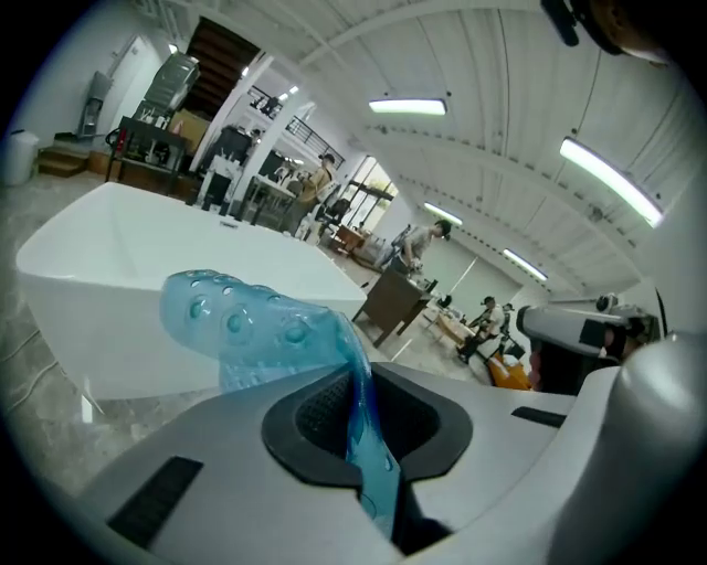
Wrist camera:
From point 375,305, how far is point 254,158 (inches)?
about 111.7in
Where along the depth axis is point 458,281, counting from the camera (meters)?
about 4.775m
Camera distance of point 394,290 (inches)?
about 64.8in
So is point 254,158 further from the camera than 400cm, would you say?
no
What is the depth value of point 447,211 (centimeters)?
about 369.0cm
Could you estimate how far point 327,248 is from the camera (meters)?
about 4.274m
